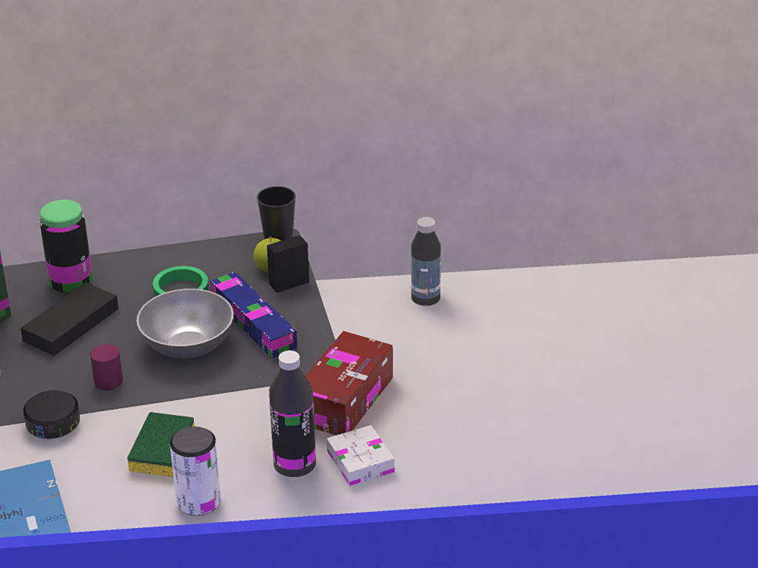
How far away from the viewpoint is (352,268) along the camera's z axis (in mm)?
3403

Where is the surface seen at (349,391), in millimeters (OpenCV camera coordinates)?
(-46, 166, 2616)

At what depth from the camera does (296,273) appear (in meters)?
2.94

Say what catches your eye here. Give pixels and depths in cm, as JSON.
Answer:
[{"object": "bottle", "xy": [426, 264], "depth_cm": 286.1}, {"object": "sponge", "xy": [156, 444], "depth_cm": 258.3}]

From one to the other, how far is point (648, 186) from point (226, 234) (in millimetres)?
836

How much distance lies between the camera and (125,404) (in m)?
2.70

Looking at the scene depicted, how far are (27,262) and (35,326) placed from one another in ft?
1.73

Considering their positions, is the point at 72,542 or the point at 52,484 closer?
the point at 72,542

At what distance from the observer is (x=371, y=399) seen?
8.816 ft

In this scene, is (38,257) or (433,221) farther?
(38,257)

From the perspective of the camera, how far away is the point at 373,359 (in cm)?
268.0

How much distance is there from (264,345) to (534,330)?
45.2 cm

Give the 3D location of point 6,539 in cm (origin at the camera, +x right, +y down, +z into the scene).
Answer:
(-47.3, 32.4, 215.4)

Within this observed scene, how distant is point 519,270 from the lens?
9.825 ft

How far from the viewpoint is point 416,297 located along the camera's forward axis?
9.543 feet

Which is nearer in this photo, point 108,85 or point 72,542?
point 72,542

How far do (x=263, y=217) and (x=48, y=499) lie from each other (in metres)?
0.72

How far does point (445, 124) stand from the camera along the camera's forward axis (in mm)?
3229
